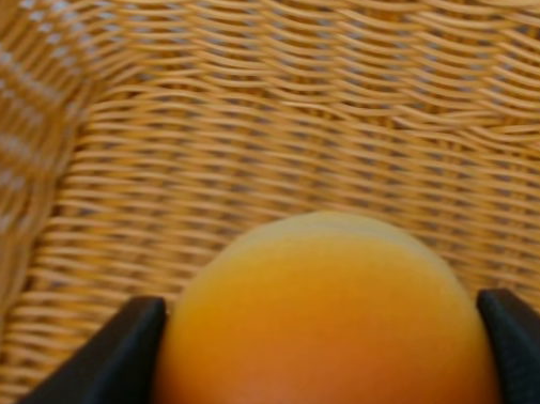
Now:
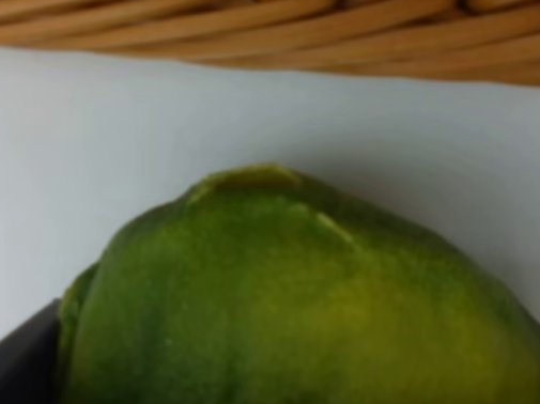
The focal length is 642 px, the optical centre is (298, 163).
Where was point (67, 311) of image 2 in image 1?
on the gripper
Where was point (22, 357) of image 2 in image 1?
on the gripper
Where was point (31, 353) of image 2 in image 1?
on the gripper
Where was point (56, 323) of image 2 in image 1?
on the gripper
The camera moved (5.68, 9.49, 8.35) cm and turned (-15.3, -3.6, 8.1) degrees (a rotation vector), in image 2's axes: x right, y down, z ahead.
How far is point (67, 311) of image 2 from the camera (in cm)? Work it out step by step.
Match in image 1: it moves with the camera, so can't triangulate
Depth by eye ≈ 10.6 cm
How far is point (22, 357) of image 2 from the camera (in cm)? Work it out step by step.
Match in image 1: it moves with the camera, so can't triangulate
Depth by eye ≈ 9.6 cm
